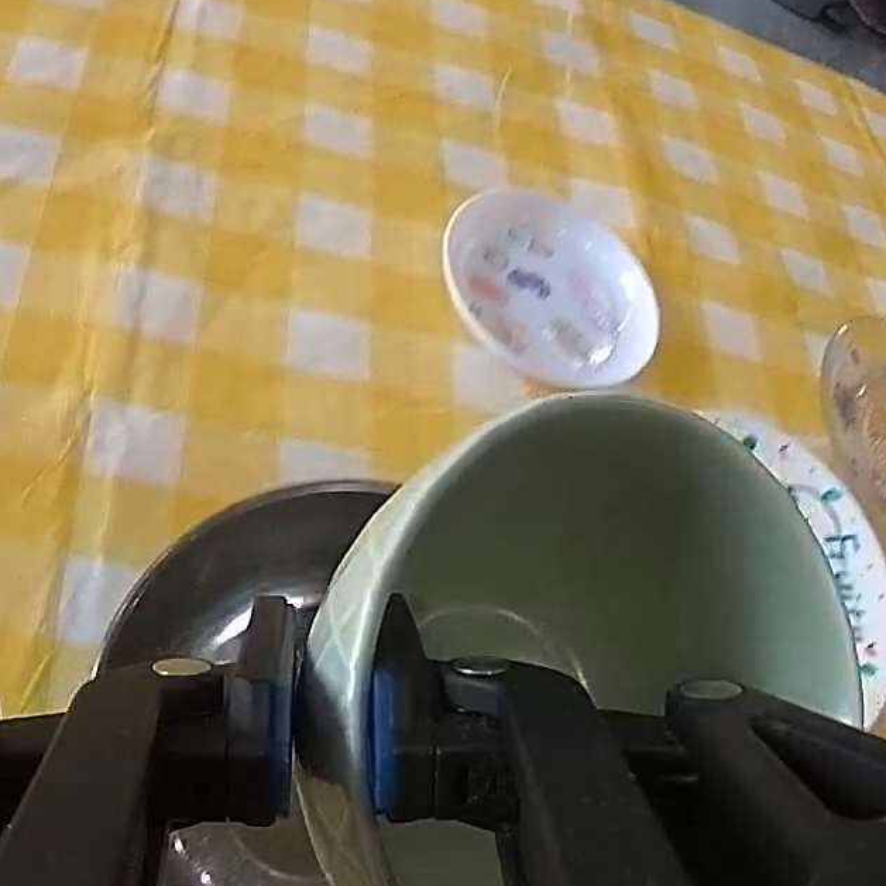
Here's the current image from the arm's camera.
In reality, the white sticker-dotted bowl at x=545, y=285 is 9.3 cm wide.
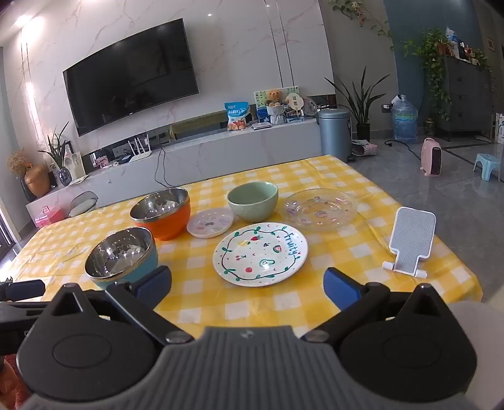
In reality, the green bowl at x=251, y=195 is 8.3 cm wide.
